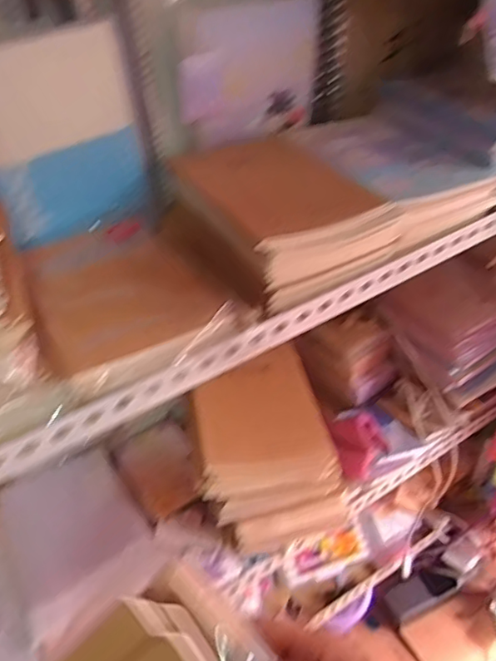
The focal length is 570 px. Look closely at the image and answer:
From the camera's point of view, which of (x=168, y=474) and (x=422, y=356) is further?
(x=422, y=356)

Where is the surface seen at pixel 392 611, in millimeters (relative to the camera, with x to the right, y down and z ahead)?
(254, 498, 1057)

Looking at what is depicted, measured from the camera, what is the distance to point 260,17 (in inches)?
23.58

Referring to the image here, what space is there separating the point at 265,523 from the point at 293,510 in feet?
0.121

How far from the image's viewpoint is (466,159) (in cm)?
59.7

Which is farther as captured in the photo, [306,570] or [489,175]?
[306,570]

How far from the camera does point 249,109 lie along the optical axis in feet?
2.077

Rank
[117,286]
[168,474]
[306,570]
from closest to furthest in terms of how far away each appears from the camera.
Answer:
[117,286] → [168,474] → [306,570]

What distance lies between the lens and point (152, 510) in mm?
743

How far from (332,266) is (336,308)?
0.040 meters

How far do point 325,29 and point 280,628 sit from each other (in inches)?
24.70

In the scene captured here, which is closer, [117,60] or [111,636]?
[111,636]

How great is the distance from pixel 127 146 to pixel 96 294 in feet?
0.615

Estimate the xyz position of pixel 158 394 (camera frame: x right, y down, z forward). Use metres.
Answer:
(-0.071, 0.049, 0.444)

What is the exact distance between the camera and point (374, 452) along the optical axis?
2.589 ft

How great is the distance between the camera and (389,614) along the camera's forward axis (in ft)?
3.586

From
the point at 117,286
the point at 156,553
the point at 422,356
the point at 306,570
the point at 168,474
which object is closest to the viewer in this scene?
the point at 117,286

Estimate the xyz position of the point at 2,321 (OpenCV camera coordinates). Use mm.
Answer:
(-166, -7, 372)

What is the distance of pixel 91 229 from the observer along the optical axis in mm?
605

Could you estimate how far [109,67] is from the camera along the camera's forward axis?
1.745 feet

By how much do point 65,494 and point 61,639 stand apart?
155mm

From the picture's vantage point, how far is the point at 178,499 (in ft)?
2.466

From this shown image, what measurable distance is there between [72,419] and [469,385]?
0.638 meters
